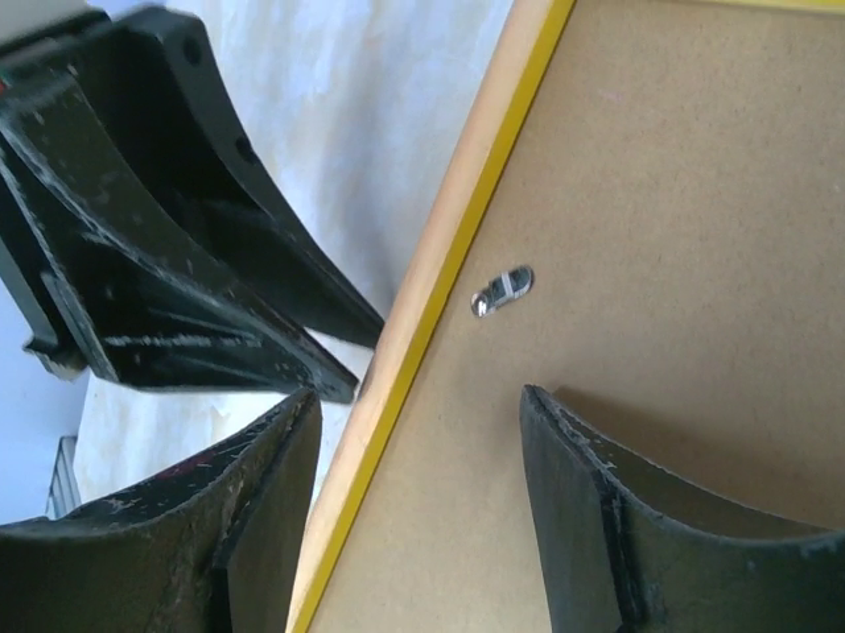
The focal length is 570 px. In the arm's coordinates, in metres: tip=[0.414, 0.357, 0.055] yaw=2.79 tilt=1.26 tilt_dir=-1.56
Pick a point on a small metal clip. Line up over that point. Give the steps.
Small metal clip: pixel (511, 284)
Going straight down, the gripper lands at: (488, 404)
Error right in the image ≈ 0.012 m
Error up in the image ≈ 0.033 m
Image right, in the arm's axes = (cos(yaw), sin(yaw)) = (cos(2.79), sin(2.79)) = (-0.939, 0.344)
Image up, in the arm's axes = (-sin(yaw), cos(yaw)) = (-0.344, -0.939)
Move = error right × image right + error up × image up = 0.012 × (-0.939, 0.344) + 0.033 × (-0.344, -0.939) = (-0.023, -0.027) m
New position = tip + move = (0.414, 0.357) + (-0.023, -0.027) = (0.391, 0.330) m
Distance to move = √((-0.023)² + (-0.027)²) = 0.035 m
Lined up already (within 0.02 m)? 0.035 ≥ 0.02, so no
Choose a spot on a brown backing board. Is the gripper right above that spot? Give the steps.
Brown backing board: pixel (745, 198)
Going straight down, the gripper lands at: (488, 404)
Error right in the image ≈ 0.075 m
Error up in the image ≈ 0.039 m
Image right, in the arm's axes = (cos(yaw), sin(yaw)) = (cos(2.79), sin(2.79)) = (-0.939, 0.344)
Image up, in the arm's axes = (-sin(yaw), cos(yaw)) = (-0.344, -0.939)
Move = error right × image right + error up × image up = 0.075 × (-0.939, 0.344) + 0.039 × (-0.344, -0.939) = (-0.084, -0.011) m
New position = tip + move = (0.414, 0.357) + (-0.084, -0.011) = (0.330, 0.346) m
Distance to move = √((-0.084)² + (-0.011)²) = 0.085 m
Lined up (within 0.02 m)? 0.085 ≥ 0.02, so no
